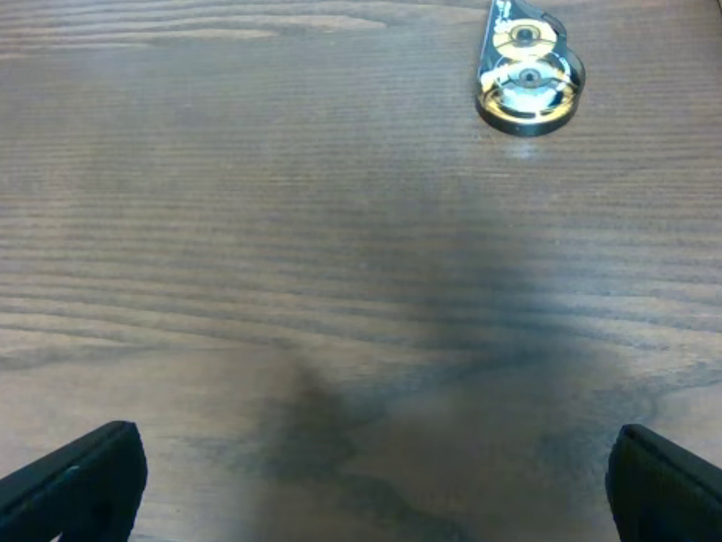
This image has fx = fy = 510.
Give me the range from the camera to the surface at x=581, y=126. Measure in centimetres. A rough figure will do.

about 22 centimetres

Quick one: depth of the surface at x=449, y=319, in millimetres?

about 187 millimetres

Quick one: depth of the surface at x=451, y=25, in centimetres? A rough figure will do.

about 26 centimetres

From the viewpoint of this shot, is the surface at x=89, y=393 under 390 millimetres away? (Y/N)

Y

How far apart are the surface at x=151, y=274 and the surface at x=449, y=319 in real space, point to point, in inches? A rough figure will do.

about 5 inches

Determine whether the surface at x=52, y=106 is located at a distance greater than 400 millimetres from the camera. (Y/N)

N

